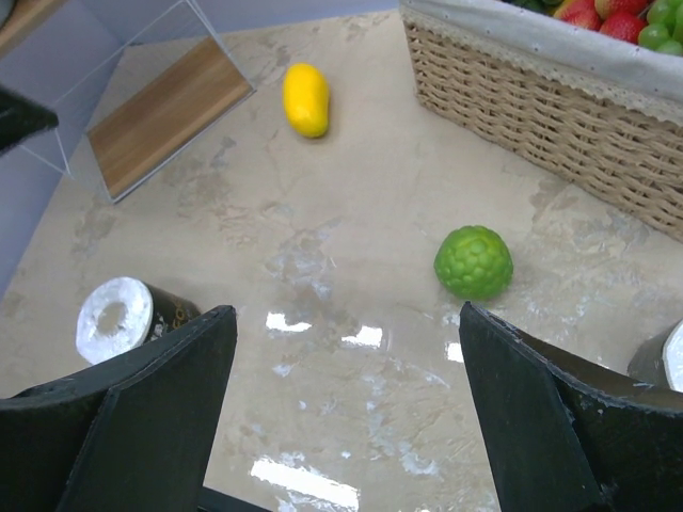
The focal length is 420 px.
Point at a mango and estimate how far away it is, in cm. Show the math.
Location: (304, 88)
Endpoints: (283, 100), (328, 100)
Span in the image = 328 - 283 = 45 px
Actual span ≈ 6.1 cm
Depth = focal length * actual span / span in the image = 420 * 6.1 / 45 = 56.9 cm
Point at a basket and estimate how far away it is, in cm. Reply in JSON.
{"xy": [622, 154], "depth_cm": 36.6}
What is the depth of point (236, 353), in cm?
50.7
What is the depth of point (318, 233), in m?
0.533
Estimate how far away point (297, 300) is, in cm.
50.8
